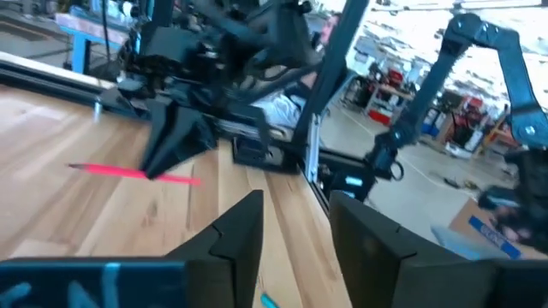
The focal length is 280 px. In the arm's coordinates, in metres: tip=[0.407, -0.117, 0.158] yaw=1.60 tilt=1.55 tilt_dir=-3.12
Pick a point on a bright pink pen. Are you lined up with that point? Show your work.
Bright pink pen: at (112, 171)
Where the gripper would land, going straight down: below the image
Error right in the image ≈ -0.190 m
Error up in the image ≈ 0.251 m
Image right, in the arm's axes = (cos(yaw), sin(yaw)) = (cos(1.60), sin(1.60)) = (-0.029, 1.000)
Image up, in the arm's axes = (-sin(yaw), cos(yaw)) = (-1.000, -0.029)
Move = error right · image right + error up · image up = -0.190 · (-0.029, 1.000) + 0.251 · (-1.000, -0.029) = (-0.245, -0.197) m
New position = tip + move = (0.407, -0.117) + (-0.245, -0.197) = (0.162, -0.314) m
Length of the move = √((-0.245)² + (-0.197)²) = 0.314 m
Lined up (within 0.02 m)? 0.314 ≥ 0.02, so no
